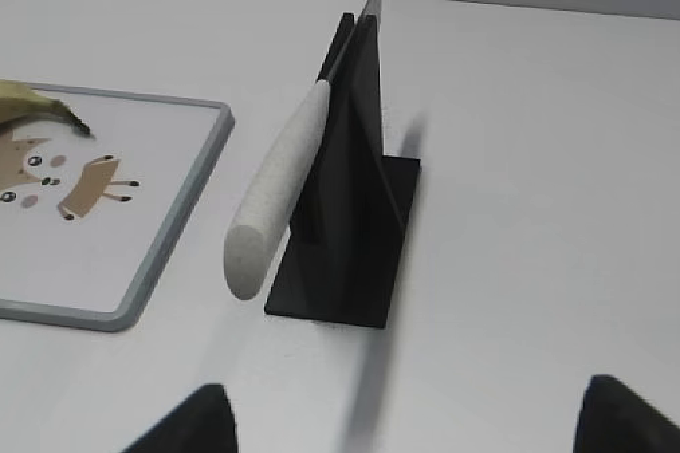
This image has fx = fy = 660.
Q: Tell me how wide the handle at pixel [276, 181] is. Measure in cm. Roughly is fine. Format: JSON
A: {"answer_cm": 2}
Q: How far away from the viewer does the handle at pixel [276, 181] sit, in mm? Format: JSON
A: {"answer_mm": 290}
